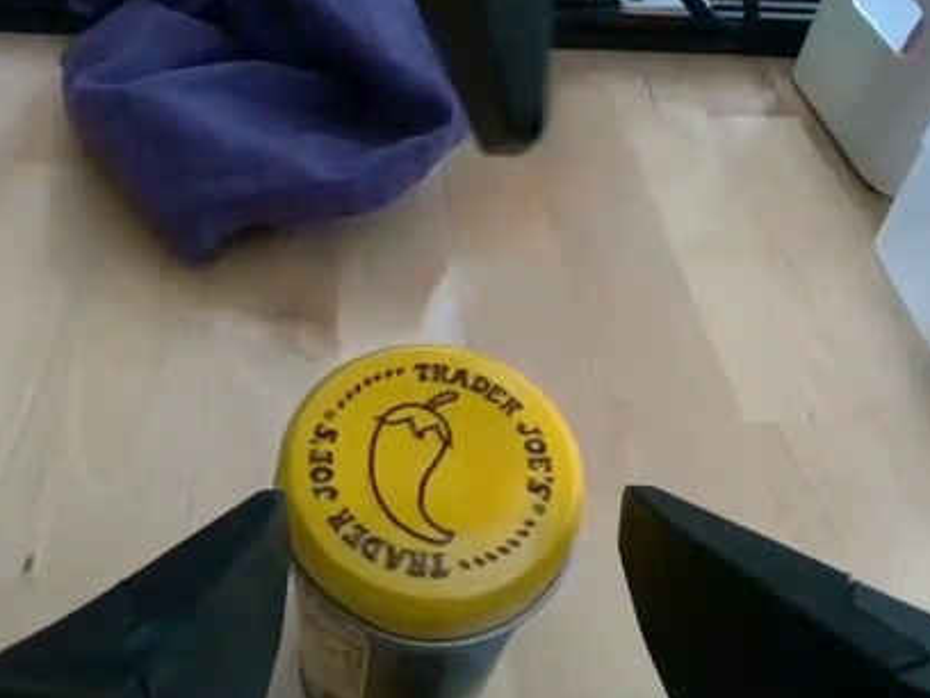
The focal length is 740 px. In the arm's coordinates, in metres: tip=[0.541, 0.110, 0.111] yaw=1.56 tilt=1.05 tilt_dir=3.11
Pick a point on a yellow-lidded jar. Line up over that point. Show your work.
Yellow-lidded jar: at (431, 482)
Spot straight below the gripper: (449, 525)
Gap right in the image ≈ -0.003 m
Gap up in the image ≈ 0.008 m
Image right, in the arm's axes = (cos(yaw), sin(yaw)) = (cos(1.56), sin(1.56)) = (0.011, 1.000)
Image up, in the arm's axes = (-sin(yaw), cos(yaw)) = (-1.000, 0.011)
Move = gap right × image right + gap up × image up = -0.003 × (0.011, 1.000) + 0.008 × (-1.000, 0.011) = (-0.008, -0.003) m
Goal = tip + move = (0.541, 0.110) + (-0.008, -0.003) = (0.533, 0.107) m
Length of the move = √((-0.008)² + (-0.003)²) = 0.009 m
Lined up already (within 0.02 m)? 0.009 < 0.02, so yes
